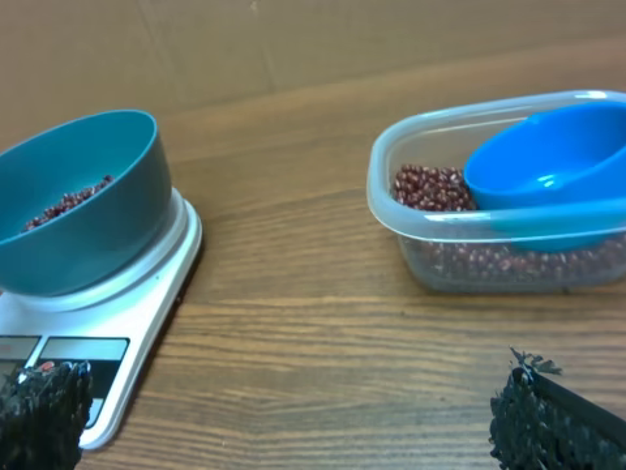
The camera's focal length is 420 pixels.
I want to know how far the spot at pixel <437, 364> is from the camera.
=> ~22.9 centimetres
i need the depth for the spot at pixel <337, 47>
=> ~53.5 centimetres
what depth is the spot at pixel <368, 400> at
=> ~22.3 centimetres
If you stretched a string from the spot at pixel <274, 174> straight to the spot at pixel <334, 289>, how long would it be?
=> ~17.0 centimetres
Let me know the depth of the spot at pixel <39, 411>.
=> ~7.5 centimetres
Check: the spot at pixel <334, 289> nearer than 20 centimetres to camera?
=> no
